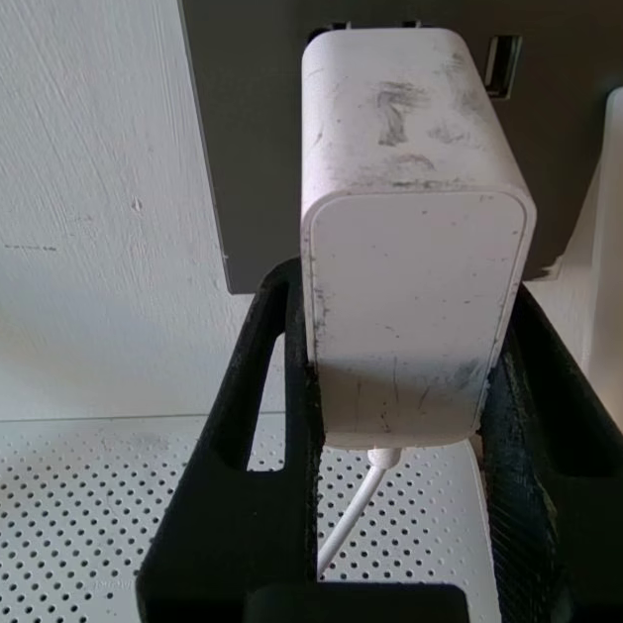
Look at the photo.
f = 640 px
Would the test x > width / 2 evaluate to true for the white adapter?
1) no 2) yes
2

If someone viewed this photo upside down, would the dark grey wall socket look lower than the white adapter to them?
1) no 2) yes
2

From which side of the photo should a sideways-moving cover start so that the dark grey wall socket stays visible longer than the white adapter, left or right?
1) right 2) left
2

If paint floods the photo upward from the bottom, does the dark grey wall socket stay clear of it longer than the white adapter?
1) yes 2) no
1

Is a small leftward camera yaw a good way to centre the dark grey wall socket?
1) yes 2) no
2

